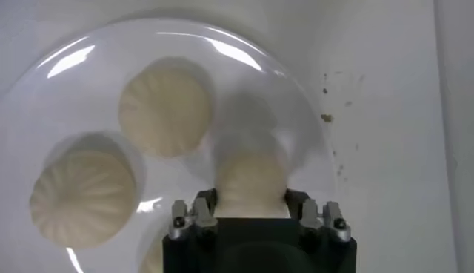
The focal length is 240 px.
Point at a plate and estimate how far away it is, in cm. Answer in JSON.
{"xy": [60, 104], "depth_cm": 21.6}
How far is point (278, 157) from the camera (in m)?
0.243
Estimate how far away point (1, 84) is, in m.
0.222
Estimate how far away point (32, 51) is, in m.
0.226
